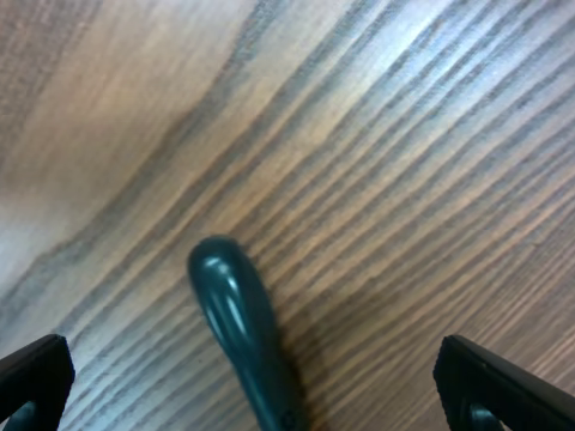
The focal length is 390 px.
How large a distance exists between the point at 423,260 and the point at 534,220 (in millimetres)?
37

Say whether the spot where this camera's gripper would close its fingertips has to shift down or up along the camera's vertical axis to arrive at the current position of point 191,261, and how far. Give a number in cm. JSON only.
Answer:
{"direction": "up", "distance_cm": 2.0}

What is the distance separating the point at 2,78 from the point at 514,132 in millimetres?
164

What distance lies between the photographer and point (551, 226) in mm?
133

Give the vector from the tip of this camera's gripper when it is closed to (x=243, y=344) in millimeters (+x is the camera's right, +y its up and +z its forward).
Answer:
(-5, -6, 25)

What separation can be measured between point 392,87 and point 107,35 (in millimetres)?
90

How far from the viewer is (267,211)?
13.0cm

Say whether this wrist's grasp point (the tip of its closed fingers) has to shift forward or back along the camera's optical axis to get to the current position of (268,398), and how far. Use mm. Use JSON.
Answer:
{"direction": "forward", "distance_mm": 32}

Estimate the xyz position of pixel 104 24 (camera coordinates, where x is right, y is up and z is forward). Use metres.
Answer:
(-0.057, 0.059, 0.115)

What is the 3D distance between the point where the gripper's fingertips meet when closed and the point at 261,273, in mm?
43

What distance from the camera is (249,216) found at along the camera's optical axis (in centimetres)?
13.1

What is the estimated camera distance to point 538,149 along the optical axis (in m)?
0.127

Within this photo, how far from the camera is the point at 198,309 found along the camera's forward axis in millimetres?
139

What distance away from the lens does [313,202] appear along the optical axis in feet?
0.426

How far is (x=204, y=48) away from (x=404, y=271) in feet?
0.321

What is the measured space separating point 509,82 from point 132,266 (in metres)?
0.136

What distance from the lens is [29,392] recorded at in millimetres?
74

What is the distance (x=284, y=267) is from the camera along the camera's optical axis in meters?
0.135

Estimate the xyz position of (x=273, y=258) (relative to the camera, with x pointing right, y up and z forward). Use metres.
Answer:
(-0.005, -0.015, 0.134)

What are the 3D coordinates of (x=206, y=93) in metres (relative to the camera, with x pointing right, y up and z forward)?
(-0.026, 0.038, 0.121)

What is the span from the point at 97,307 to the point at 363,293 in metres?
0.096

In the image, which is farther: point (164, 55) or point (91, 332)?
point (91, 332)

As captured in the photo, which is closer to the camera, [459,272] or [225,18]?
[225,18]

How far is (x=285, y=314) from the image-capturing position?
0.139 metres
